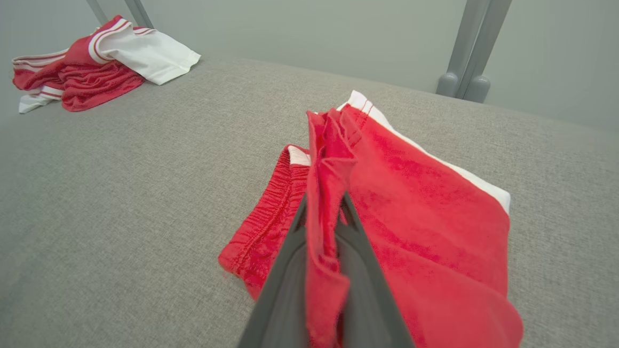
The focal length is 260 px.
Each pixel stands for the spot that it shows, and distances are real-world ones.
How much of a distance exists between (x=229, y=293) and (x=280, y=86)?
252mm

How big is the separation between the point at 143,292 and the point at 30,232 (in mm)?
149

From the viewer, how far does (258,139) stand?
0.876 ft

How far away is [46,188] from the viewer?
0.262 m

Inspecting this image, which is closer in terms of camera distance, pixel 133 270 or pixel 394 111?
pixel 133 270

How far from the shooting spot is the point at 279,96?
0.319 meters

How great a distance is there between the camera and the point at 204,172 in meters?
0.245

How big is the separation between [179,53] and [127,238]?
0.307m

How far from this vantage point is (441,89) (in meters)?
0.555

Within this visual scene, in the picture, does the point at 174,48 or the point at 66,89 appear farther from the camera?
the point at 174,48

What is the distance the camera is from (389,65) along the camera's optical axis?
58.4 centimetres

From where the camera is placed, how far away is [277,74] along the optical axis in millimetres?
365

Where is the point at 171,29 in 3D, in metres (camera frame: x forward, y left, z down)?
(0.826, 0.442, -0.461)

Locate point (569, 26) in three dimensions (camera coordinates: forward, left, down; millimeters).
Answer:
(390, -420, -238)

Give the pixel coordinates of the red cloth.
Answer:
(428, 204)

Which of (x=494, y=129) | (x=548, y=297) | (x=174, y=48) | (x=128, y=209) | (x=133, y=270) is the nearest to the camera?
(x=548, y=297)

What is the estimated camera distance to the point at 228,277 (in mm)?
182

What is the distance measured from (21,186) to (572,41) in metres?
0.788
